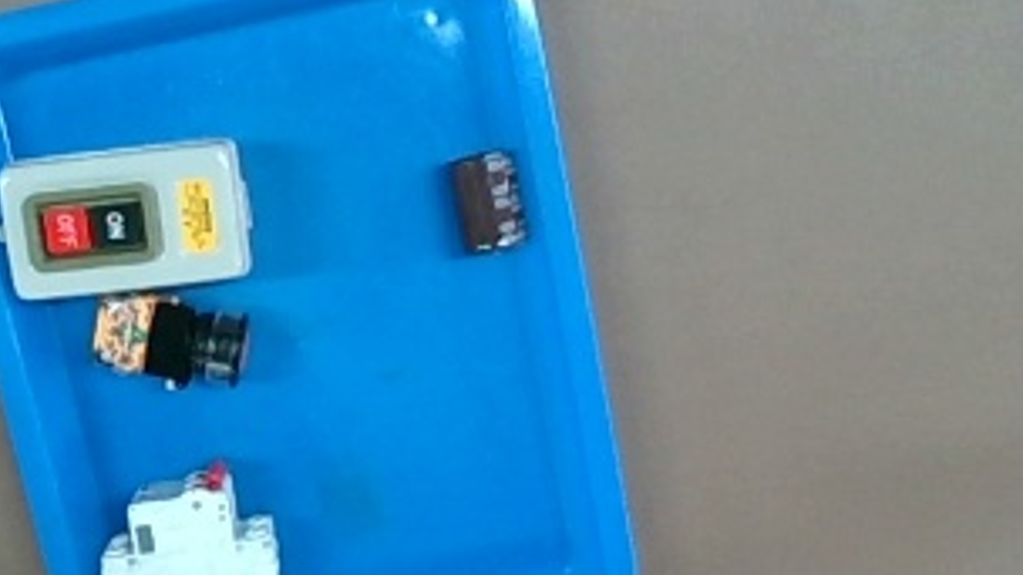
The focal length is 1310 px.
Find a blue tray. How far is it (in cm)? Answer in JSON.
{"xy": [415, 425], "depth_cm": 61.5}
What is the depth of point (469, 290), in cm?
60.3
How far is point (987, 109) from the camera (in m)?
0.59
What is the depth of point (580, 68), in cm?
58.6
